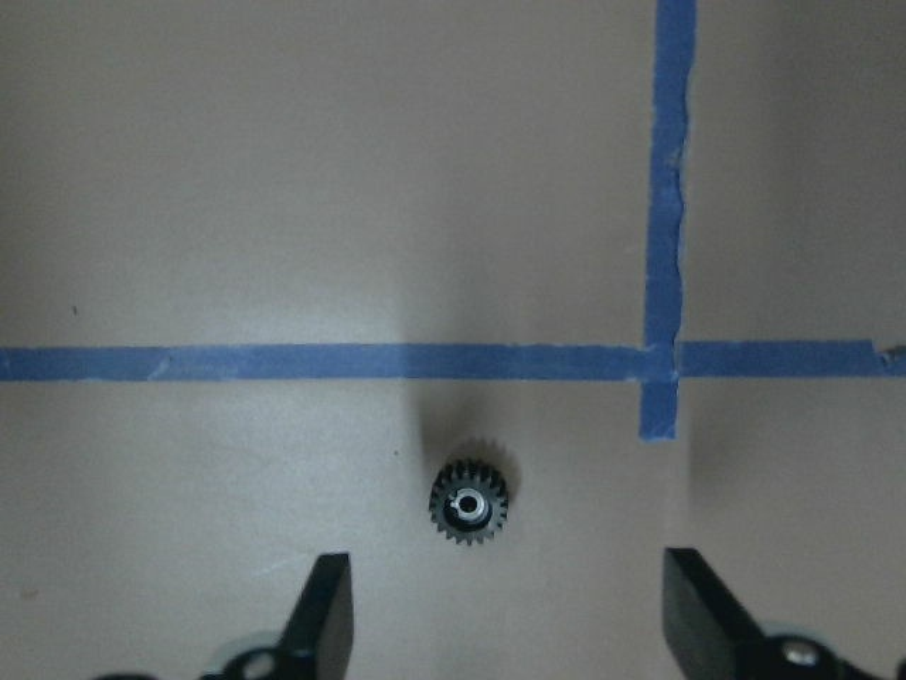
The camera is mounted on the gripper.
| gripper opening for the small black bearing gear | 2.1 centimetres. |
| camera range to the small black bearing gear | 18.1 centimetres. |
